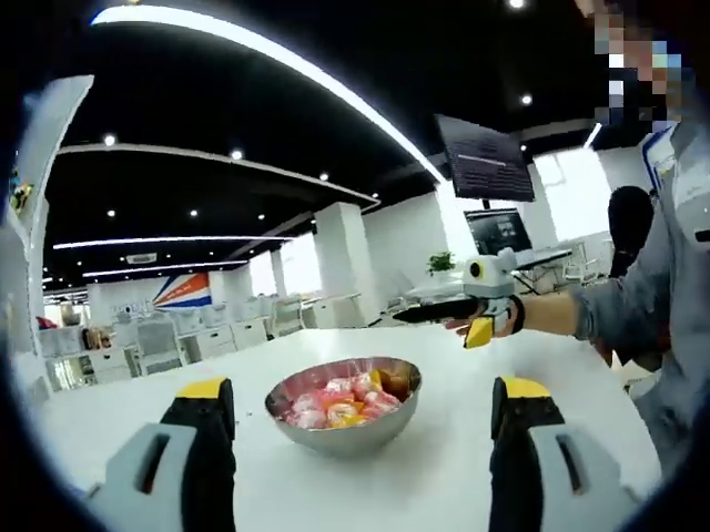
Input: Find the distance between the point at x=404, y=433 and the camera. (in metres) Leave out the unit.
Output: 0.26
Input: Is the point at x=337, y=233 out past 2 m from the camera?
Output: yes
Input: Depth-wise, the point at x=240, y=295 or the point at x=434, y=195: which comes first?
Output: point at x=434, y=195
Input: Tell me which of the point at x=482, y=376 and the point at x=372, y=202 sits nearer to the lens.
Output: point at x=482, y=376
Input: How far from the point at x=482, y=376 is the point at x=337, y=233, in metres? Leave out the unit.
Output: 4.36
Input: Is the point at x=305, y=224 less than 2 m away from where the picture was taken?
Output: no
Input: how far away is the point at x=372, y=202 from the point at x=305, y=224
(in metres) Leave out the unit.
Output: 1.76
Input: How far apart are the point at x=240, y=295 and the point at x=434, y=195 in real space, point to point, in metres? Leave out the unit.
Output: 5.53
